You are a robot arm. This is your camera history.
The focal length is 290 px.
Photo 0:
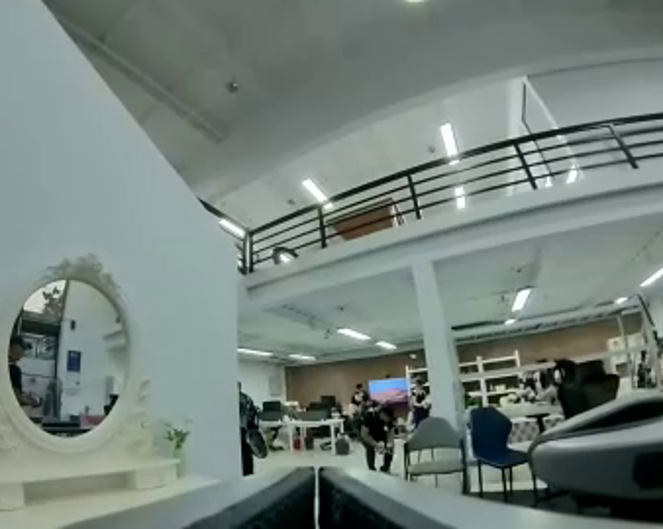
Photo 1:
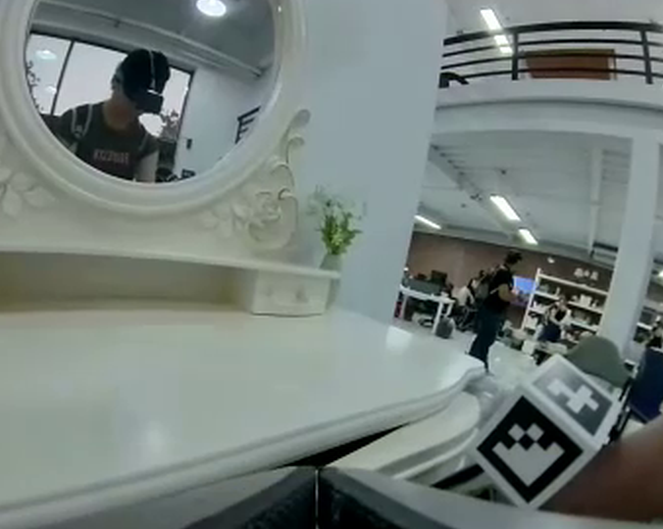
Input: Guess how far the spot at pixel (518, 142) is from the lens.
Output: 2.81 meters.
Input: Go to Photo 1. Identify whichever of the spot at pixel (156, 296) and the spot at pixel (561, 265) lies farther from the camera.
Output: That's the spot at pixel (561, 265).
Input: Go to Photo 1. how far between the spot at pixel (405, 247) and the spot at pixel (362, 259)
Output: Around 0.28 meters.
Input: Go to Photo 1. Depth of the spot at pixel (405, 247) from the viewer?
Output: The depth is 1.07 meters.
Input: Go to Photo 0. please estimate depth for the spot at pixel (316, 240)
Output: I'd estimate 4.17 meters.
